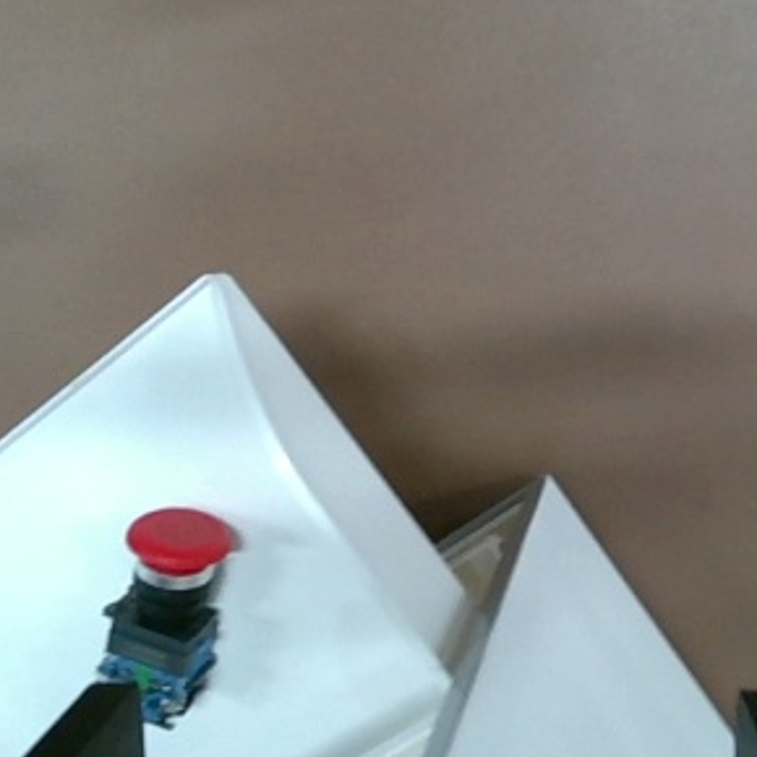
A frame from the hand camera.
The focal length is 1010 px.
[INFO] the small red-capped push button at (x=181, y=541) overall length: 40 millimeters
